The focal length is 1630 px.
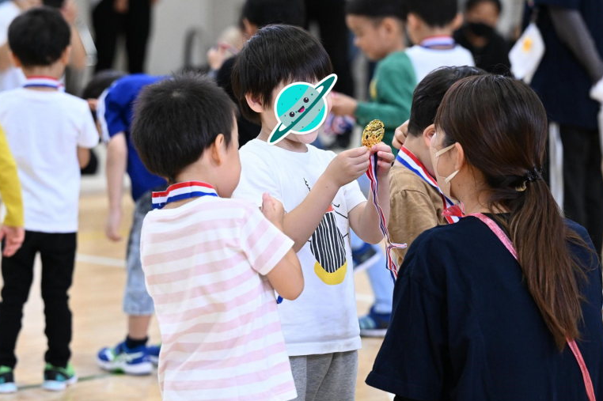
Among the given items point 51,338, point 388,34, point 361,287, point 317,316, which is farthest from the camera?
point 361,287

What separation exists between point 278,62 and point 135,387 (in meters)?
2.88

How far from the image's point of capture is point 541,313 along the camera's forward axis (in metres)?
2.62

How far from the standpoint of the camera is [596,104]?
7593mm

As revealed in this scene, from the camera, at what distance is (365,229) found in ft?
11.7

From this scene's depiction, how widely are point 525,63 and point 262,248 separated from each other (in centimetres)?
498

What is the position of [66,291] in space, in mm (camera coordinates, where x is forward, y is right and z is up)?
(5968, -863, -334)

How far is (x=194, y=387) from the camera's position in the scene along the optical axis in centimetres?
292

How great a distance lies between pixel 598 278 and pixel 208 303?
0.69m

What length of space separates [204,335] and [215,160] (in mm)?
337

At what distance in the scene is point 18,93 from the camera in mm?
5875

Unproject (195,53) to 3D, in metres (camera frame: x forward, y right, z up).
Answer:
(21.16, -1.38, 1.91)

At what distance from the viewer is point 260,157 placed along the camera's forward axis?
134 inches

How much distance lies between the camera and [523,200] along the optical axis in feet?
9.05

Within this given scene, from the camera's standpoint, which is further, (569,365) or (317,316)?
(317,316)

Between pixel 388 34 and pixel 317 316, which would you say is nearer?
pixel 317 316

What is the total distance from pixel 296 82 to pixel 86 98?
12.7 ft

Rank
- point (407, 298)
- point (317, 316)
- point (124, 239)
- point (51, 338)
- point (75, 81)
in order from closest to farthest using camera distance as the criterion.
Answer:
1. point (407, 298)
2. point (317, 316)
3. point (51, 338)
4. point (124, 239)
5. point (75, 81)

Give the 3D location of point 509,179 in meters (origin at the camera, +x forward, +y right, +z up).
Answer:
(2.77, 0.35, 0.04)

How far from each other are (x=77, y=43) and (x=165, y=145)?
730cm

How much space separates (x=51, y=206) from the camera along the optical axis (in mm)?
5787

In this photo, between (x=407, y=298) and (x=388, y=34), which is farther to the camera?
(x=388, y=34)

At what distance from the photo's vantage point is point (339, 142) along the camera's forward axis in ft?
50.4
